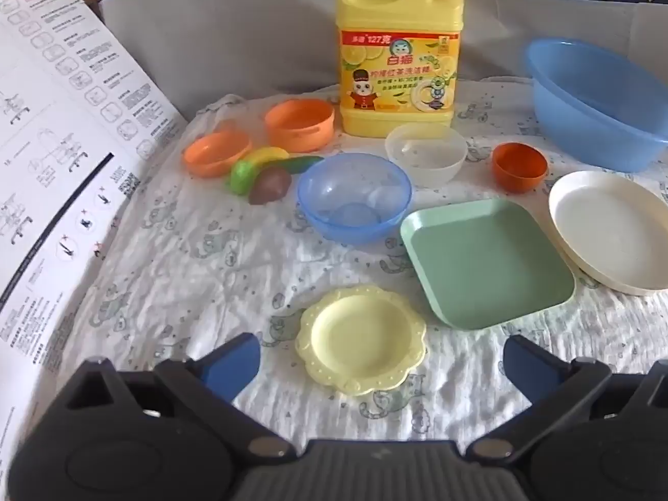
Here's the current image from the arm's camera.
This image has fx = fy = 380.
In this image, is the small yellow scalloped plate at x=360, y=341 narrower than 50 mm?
No.

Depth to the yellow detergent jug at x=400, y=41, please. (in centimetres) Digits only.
39.5

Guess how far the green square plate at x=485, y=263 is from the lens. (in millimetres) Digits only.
342

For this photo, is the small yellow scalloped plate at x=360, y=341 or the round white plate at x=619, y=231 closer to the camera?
small yellow scalloped plate

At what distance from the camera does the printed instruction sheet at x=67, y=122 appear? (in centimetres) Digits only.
38.5

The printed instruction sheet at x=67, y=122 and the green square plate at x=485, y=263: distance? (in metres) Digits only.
0.576

